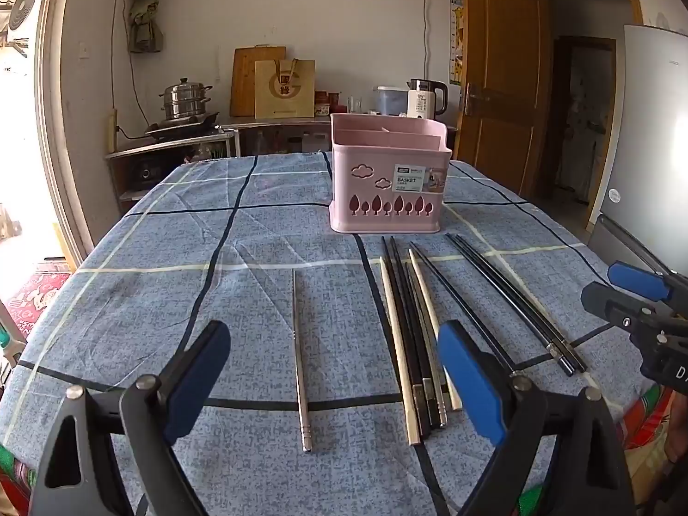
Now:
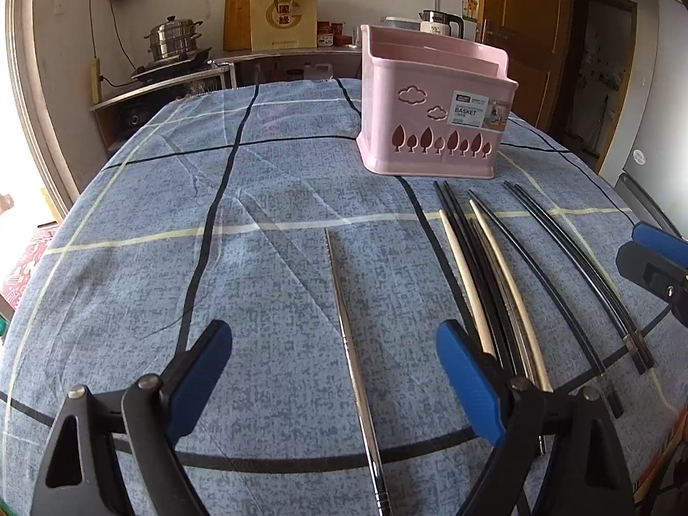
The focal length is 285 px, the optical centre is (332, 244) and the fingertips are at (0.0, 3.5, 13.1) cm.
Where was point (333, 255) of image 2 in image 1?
[295, 286]
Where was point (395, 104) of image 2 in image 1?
[349, 179]
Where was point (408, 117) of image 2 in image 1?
[360, 188]
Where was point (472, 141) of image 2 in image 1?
[415, 203]
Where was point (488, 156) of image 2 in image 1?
[431, 214]
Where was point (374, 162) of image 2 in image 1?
[337, 223]
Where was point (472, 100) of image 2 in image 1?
[411, 170]
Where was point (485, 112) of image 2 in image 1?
[424, 178]
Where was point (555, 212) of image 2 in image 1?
[489, 254]
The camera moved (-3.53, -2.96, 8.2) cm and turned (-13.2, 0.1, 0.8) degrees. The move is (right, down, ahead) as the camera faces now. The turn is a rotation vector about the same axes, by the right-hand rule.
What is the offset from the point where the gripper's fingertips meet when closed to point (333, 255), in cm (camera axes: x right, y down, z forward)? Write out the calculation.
Same point in image 1: (295, 286)
Lens distortion: small
With the camera's turn undone = (295, 286) rotated by (13.2, -0.1, -0.8) degrees = (295, 221)
Parallax in x = 295 − 333 = -38 px
Pixels from centre = 295 − 332 = -37 px
Depth = (focal length × move right − pixels from centre × move ahead) ÷ parallax = (285 × (-3.53) − (-37) × 8.2) ÷ (-38) = (-1006.05 − (-303.4)) ÷ (-38) = -702.65 ÷ (-38) = 18.5 cm
Right of the camera = (x − centre x) × depth ÷ focal length = (333 − 332) × 18.5 ÷ 285 = 0.1 cm
Down from the camera = (y − centre y) × depth ÷ focal length = (255 − 244) × 18.5 ÷ 285 = 0.7 cm
From the fingertips = (right, down, depth) − fingertips = (0.1, 0.7, 18.5) − (0.0, 3.5, 13.1) = (0.1, -2.8, 5.4) cm
Between the fingers? no
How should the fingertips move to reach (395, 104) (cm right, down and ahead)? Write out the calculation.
Same point in image 1: (349, 179)
Lens distortion: too large to triangulate
Depth ≈ 21.8 cm
Right of the camera ≈ 5.4 cm
Down from the camera ≈ -12.0 cm
From the fingertips = (right, down, depth) − fingertips = (5.4, -12.0, 21.8) − (0.0, 3.5, 13.1) = (5.4, -15.5, 8.7) cm
Between the fingers? no
